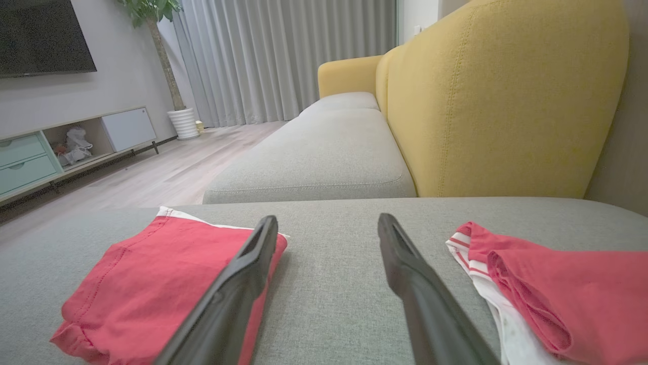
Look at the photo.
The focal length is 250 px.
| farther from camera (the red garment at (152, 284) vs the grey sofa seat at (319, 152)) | grey sofa seat |
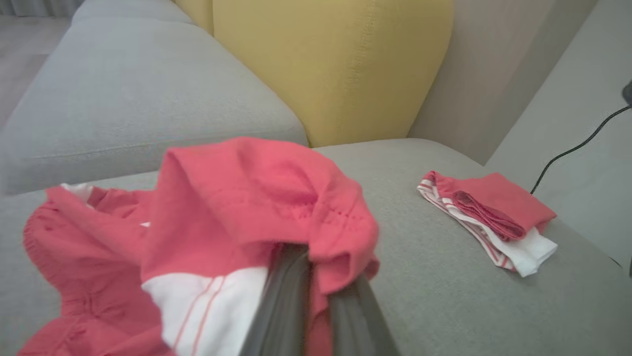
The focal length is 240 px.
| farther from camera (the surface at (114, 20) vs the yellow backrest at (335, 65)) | surface at (114, 20) |
